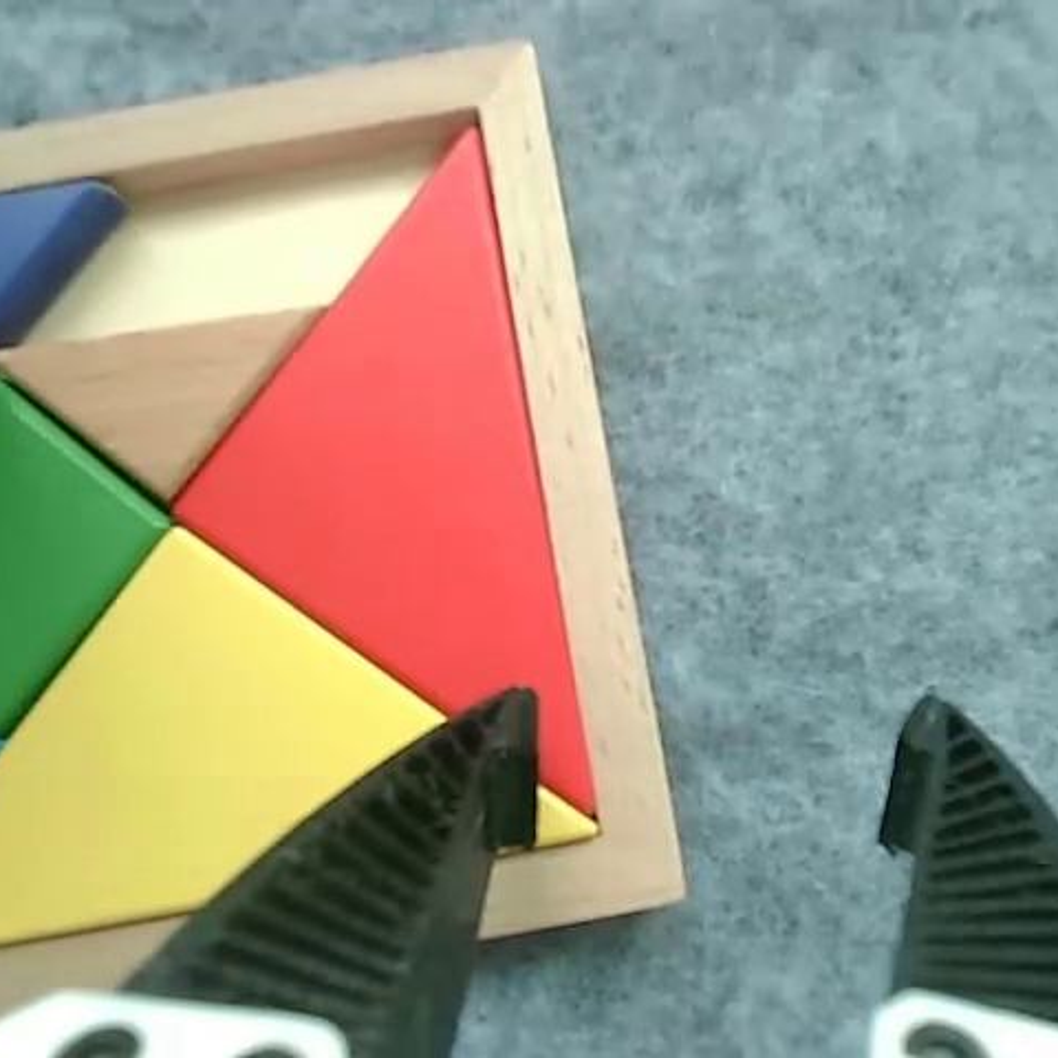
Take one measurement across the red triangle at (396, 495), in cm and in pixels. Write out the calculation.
Actual size: about 4.7 cm
Endpoints: (194, 530), (537, 471)
Size in the image = sqrt((537 - 194)^2 + (530 - 471)^2) = 348 px
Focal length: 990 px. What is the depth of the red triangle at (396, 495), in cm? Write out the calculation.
Depth = focal length * actual size / size in the image = 990 * 4.7 / 348 = 13.4 cm
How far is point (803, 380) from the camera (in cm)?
14.7
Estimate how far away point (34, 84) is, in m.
0.155
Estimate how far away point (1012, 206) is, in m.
0.151
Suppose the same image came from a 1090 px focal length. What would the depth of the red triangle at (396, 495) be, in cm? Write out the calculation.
Depth = focal length * actual size / size in the image = 1090 * 4.7 / 348 = 14.7 cm
